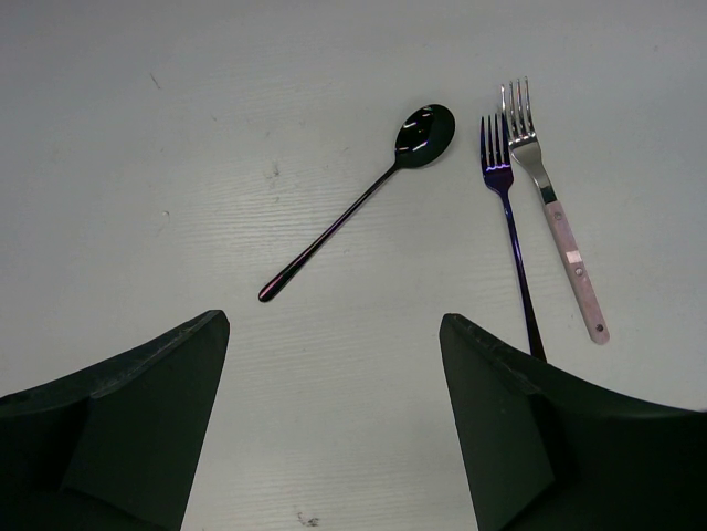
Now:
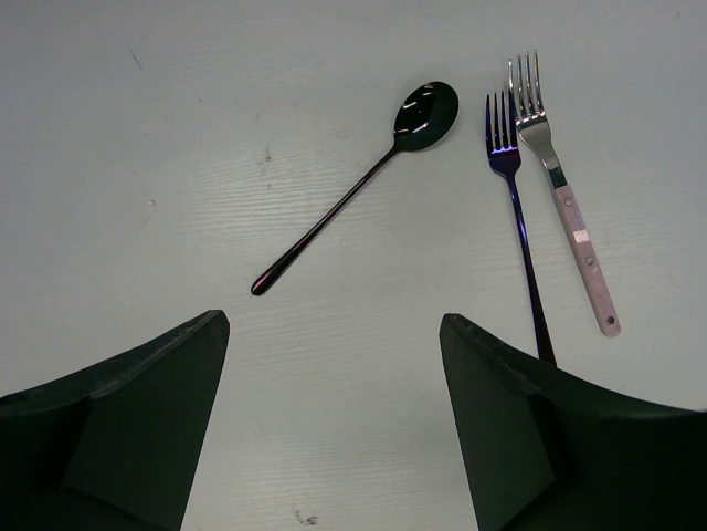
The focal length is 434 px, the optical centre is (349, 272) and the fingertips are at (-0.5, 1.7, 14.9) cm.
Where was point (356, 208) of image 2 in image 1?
[359, 220]
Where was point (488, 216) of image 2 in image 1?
[484, 229]
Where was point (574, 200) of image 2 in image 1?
[564, 215]
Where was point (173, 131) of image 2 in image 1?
[188, 146]
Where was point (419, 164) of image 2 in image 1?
[418, 180]
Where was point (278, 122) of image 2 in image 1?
[287, 140]
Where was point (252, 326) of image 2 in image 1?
[259, 332]
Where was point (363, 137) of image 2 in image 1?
[366, 154]
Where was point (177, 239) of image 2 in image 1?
[188, 248]
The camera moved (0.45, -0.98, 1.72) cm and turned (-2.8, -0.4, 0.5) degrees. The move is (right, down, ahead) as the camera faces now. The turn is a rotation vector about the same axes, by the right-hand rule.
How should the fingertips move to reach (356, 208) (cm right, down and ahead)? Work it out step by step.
In image 1: (359, 220)
Lens distortion: small, but the parallax is too slight for a reliable depth
Estimated depth ≈ 32.6 cm
Right of the camera = (x - centre x) · depth / focal length = (356 - 349) · 32.6 / 434 = 0.5 cm
Down from the camera = (y - centre y) · depth / focal length = (208 - 272) · 32.6 / 434 = -4.8 cm
Offset = (right, down, depth) - fingertips = (0.5, -4.8, 32.6) - (-0.5, 1.7, 14.9) = (1.0, -6.5, 17.7) cm
Between the fingers? no
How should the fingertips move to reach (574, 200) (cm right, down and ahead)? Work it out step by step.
In image 1: (564, 215)
Lens distortion: small
Without the rotation = (564, 215) rotated by (2.8, 0.4, -0.5) degrees = (569, 191)
Shift in y = 191 - 200 = -9 px, too small to triangulate
Estimated depth ≈ 31.3 cm
Right of the camera ≈ 16.5 cm
Down from the camera ≈ -5.3 cm
Offset = (right, down, depth) - fingertips = (16.5, -5.3, 31.3) - (-0.5, 1.7, 14.9) = (17.0, -7.0, 16.4) cm
Between the fingers? no
